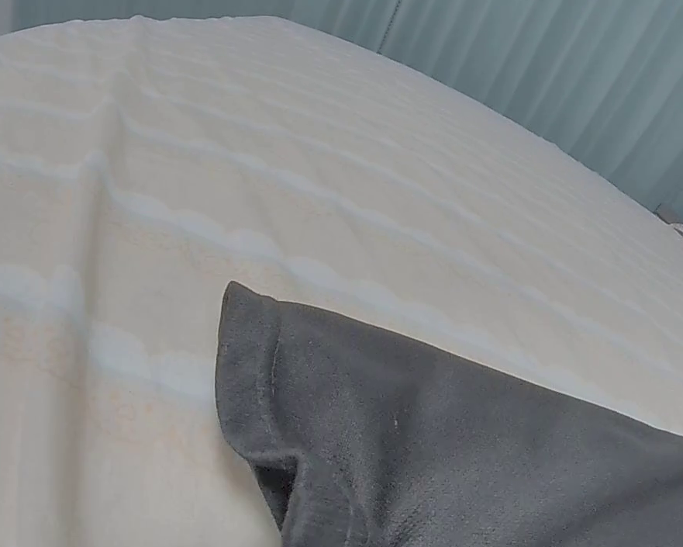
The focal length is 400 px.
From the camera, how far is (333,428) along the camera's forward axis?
106 mm

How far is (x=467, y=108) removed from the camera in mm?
885

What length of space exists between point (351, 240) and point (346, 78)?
0.465 m

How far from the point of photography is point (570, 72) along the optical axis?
1301 millimetres

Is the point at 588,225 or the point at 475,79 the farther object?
the point at 475,79

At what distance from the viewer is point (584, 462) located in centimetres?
13.0

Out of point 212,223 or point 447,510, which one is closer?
point 447,510

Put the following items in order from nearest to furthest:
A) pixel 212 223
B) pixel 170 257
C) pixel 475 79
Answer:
pixel 170 257 < pixel 212 223 < pixel 475 79

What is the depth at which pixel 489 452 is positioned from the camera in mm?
121

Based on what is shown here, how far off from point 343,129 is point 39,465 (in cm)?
34.6

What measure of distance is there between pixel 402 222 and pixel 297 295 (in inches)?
4.52

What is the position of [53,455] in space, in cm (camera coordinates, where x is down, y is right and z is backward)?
(4.1, -7.2, -7.9)

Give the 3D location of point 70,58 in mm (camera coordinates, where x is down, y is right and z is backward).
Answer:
(-211, -240, -319)

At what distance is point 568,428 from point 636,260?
1.583 ft

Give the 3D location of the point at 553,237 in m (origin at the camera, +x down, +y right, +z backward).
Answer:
(-0.042, 0.205, -0.374)

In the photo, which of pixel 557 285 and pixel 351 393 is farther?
pixel 557 285

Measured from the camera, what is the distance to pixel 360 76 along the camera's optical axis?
0.662 m

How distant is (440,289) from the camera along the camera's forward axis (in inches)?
8.30

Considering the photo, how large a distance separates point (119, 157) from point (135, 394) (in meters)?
0.148

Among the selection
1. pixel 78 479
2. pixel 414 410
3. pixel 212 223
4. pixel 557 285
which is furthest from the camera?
pixel 557 285

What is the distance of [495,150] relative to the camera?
0.587 meters

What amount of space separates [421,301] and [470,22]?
145.8 cm

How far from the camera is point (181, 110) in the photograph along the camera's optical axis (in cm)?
27.9
